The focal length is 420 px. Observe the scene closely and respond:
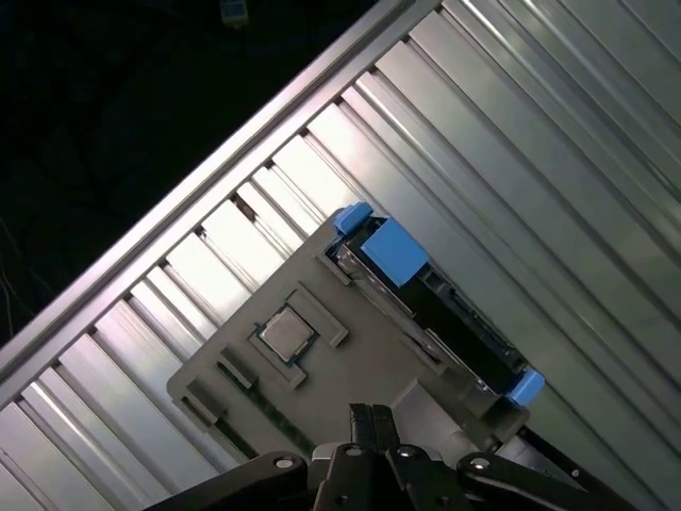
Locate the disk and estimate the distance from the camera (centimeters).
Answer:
[452, 320], 19.4 centimeters

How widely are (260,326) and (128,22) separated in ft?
3.95

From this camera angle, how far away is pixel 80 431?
1.110ft

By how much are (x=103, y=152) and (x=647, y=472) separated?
1.30 metres

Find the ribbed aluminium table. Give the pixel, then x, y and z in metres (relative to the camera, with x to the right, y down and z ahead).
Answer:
(532, 128), at (0.165, -0.114, 0.359)

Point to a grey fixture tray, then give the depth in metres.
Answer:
[250,389], 0.320 metres

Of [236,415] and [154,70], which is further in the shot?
[154,70]

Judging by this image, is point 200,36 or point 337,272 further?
point 200,36

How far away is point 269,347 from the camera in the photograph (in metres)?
0.33

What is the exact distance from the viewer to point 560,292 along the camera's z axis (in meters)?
0.35

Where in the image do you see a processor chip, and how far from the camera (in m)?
(285,333), 0.330 m

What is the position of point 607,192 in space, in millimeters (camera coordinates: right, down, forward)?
(230, -59, 359)

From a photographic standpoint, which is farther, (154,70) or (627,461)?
(154,70)

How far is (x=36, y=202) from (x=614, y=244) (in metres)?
1.34

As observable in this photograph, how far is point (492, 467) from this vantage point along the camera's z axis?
4.17 inches

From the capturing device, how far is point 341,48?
0.35 metres

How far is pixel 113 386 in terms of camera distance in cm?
34.1

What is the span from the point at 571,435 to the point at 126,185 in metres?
1.18

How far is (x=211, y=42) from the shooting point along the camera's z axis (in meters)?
1.17

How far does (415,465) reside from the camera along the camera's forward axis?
10.2cm

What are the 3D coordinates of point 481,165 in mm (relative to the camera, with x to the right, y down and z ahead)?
(120, -81, 357)
